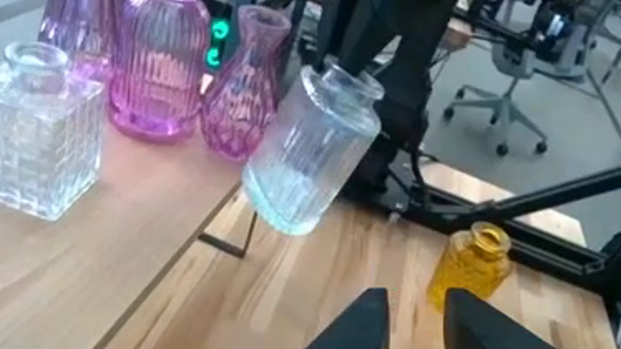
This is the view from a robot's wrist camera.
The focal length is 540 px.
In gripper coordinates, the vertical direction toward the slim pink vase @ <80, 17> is up.
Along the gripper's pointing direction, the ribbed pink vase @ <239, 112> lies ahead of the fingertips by 300 mm.
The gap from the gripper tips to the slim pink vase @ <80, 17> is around 378 mm.
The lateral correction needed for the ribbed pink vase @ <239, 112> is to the left.
